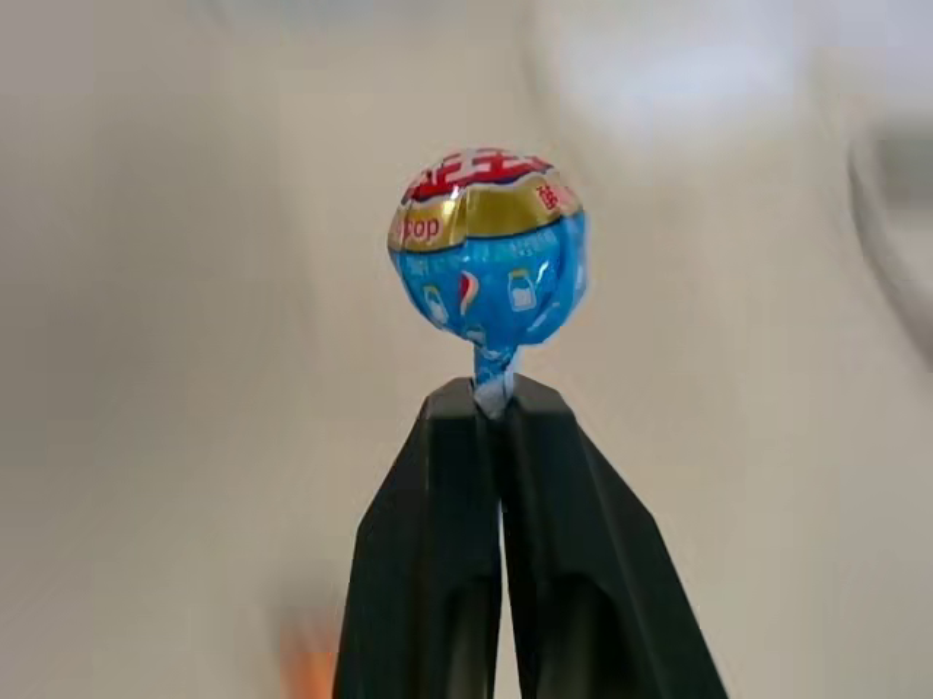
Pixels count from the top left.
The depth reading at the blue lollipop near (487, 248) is 8.0 cm.
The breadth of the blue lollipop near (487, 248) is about 2.9 cm.
